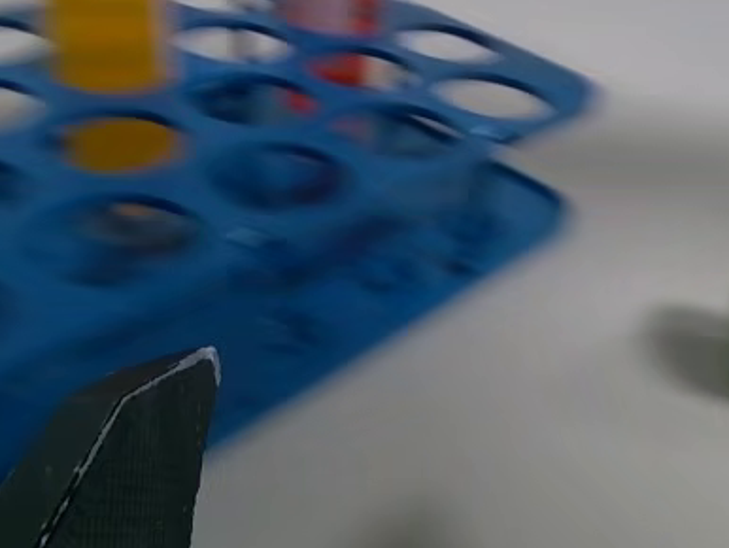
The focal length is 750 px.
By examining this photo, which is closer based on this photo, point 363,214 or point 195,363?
point 195,363

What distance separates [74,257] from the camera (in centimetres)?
13.5

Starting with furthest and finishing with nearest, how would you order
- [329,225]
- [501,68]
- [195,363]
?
[501,68] > [329,225] > [195,363]

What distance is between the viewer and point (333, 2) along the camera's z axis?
0.217 m

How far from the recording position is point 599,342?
18.6 centimetres

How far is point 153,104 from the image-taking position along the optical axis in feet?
0.579

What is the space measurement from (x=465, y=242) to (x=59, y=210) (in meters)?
0.108

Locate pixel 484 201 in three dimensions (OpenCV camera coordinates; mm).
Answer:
(37, -22, 229)

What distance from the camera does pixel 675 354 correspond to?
184 mm

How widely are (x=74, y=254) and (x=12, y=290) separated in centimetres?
1.6

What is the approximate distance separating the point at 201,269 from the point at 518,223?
0.119 m

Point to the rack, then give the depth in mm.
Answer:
(33, 229), 137 mm

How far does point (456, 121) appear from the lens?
182 mm

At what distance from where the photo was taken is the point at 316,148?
0.544 ft

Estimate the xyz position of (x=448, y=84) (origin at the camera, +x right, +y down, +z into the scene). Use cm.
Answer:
(2.3, -5.0, 20.1)

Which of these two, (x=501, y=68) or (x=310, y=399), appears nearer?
(x=310, y=399)

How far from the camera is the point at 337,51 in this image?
0.212m

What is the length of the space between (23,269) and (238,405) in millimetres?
51
